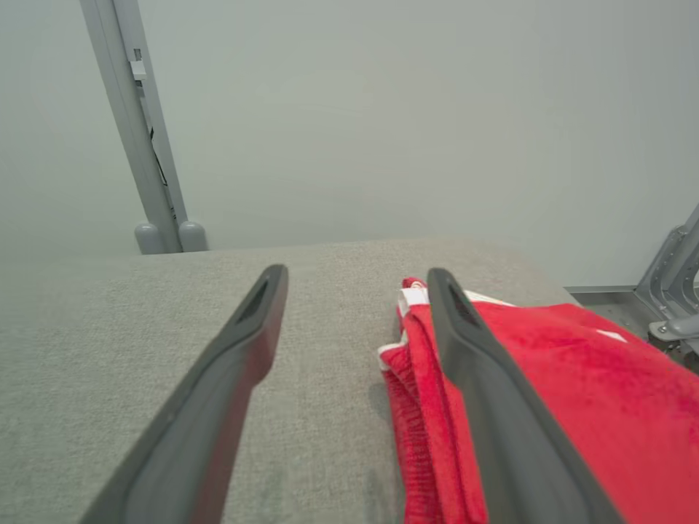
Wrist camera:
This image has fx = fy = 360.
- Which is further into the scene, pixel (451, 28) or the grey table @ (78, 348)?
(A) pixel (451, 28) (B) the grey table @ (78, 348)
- A
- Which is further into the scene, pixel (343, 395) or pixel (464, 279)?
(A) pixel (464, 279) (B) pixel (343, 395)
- A
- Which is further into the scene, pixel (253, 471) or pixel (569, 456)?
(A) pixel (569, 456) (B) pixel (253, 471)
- B
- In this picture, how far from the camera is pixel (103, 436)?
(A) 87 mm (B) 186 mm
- B
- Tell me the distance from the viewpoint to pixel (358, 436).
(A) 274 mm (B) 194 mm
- B
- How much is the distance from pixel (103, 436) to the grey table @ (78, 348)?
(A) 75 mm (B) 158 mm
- A
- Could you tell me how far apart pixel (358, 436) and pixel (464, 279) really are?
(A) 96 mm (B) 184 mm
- B
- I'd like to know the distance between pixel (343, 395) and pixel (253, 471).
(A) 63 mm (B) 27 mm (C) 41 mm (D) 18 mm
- A
